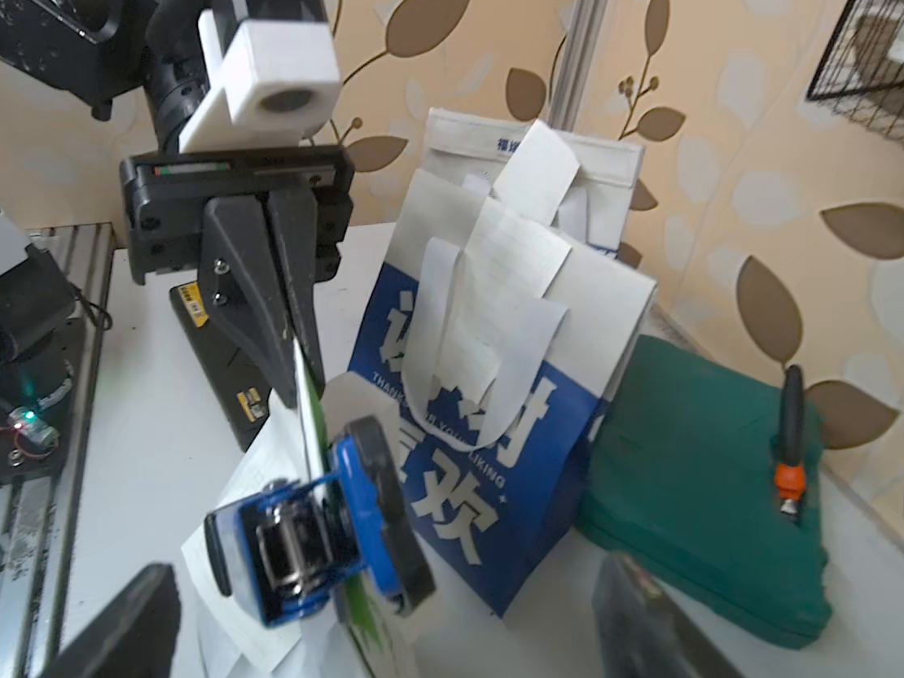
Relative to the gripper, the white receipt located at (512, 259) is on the right.
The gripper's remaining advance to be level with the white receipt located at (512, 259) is 0.30 m.
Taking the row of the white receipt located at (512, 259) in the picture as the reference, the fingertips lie below it.
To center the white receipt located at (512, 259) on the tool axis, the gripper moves 0.09 m right and 0.07 m down.
